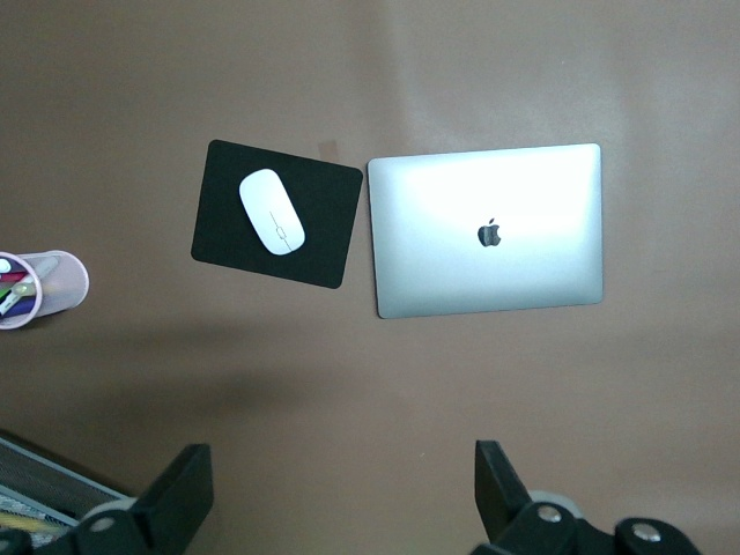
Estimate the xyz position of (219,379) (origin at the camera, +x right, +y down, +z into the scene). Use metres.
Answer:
(-0.213, 0.135, 0.617)

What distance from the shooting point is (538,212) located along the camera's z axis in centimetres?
58.3

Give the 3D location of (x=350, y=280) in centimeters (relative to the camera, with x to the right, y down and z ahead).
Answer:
(-3.0, -0.3, 60.1)

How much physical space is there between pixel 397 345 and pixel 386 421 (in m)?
0.109

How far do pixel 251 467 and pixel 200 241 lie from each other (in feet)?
1.063

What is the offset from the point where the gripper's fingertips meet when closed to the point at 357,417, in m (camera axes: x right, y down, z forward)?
(-0.012, 0.126, 0.457)

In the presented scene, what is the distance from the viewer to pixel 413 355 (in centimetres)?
61.2

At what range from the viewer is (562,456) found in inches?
24.59

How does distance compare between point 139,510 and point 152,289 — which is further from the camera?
point 152,289

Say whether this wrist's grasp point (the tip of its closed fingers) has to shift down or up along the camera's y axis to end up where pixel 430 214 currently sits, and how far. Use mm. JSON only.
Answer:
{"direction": "up", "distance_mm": 151}

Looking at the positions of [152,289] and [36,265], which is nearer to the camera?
[36,265]

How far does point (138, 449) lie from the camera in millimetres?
629

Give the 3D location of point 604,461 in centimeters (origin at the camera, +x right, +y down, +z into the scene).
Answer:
(32.4, 25.3, 62.5)

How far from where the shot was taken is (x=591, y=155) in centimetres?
57.6

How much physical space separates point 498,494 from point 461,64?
0.568 meters

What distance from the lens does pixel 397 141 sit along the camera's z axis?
58.1cm

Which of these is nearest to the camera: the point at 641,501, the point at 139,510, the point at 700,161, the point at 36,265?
the point at 139,510

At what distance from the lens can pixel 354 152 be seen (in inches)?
22.94

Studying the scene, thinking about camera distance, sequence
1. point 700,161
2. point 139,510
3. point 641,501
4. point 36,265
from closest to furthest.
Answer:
point 139,510
point 36,265
point 700,161
point 641,501

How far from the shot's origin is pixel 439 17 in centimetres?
56.4

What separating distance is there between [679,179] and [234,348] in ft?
2.082

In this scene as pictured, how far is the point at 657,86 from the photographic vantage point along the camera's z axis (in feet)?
1.873

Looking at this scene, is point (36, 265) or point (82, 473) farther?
point (82, 473)

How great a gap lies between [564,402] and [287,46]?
1.973ft

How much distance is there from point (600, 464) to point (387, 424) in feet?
1.001

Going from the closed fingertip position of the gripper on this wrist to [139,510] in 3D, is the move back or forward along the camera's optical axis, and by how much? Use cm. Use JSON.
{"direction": "back", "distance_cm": 5.0}

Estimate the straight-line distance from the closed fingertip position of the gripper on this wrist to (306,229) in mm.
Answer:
454
